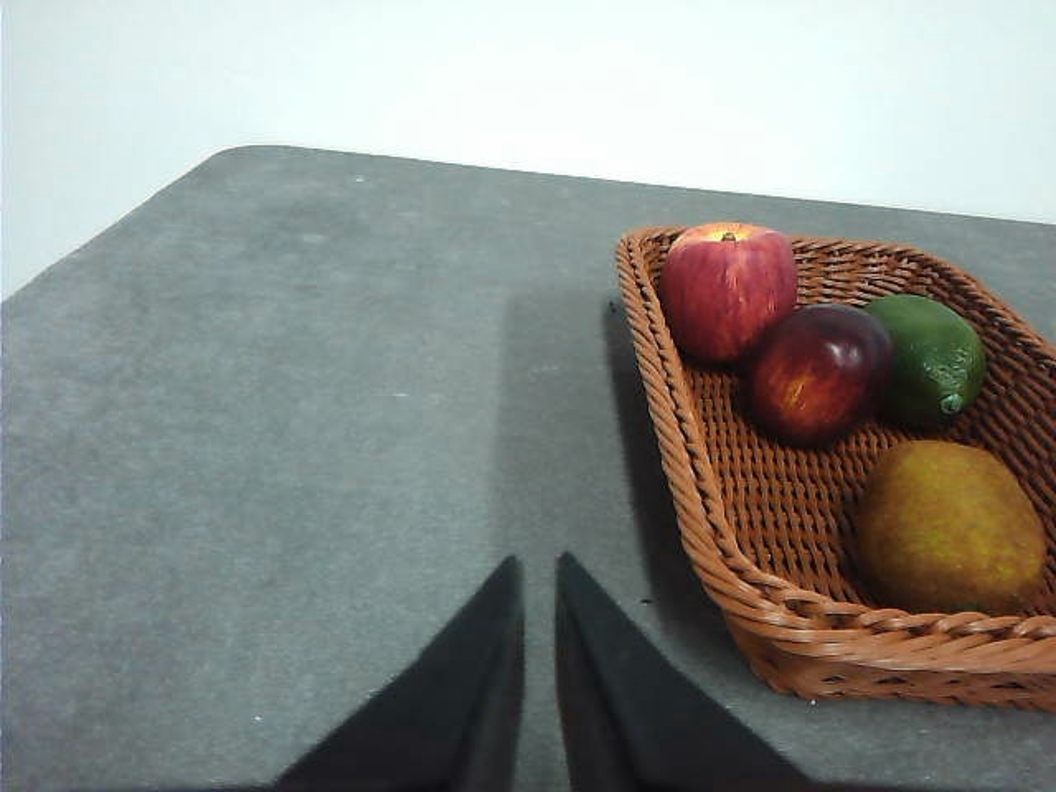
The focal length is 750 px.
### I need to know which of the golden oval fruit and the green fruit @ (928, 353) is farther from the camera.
The green fruit.

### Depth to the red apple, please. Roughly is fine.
36cm.

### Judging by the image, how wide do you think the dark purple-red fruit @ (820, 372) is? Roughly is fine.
5cm.

